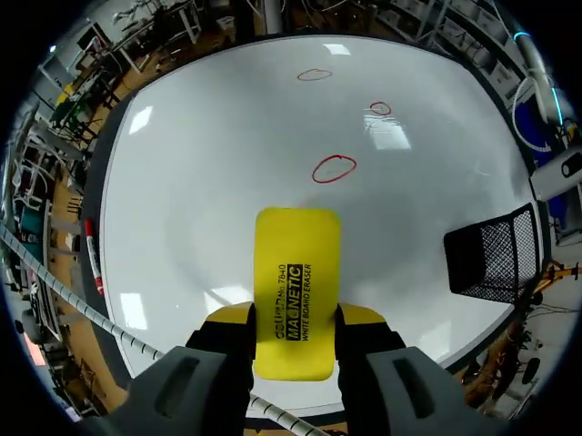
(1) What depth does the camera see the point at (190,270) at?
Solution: Its depth is about 6.8 inches.
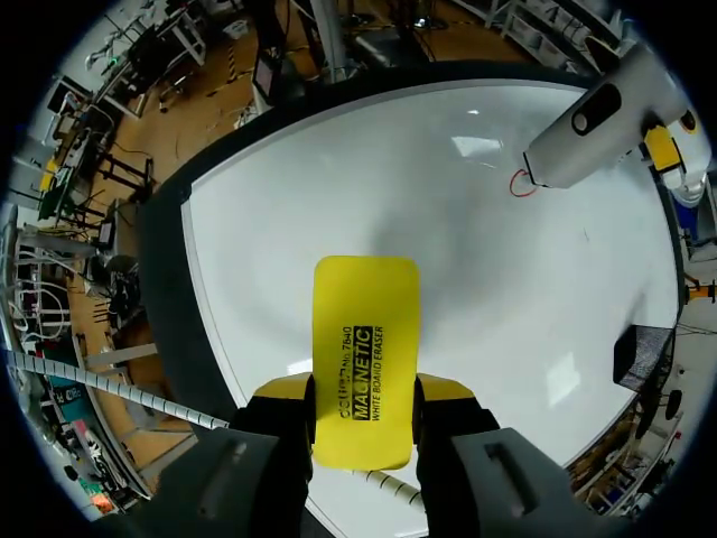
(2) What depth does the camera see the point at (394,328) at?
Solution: Its depth is about 3.7 inches.
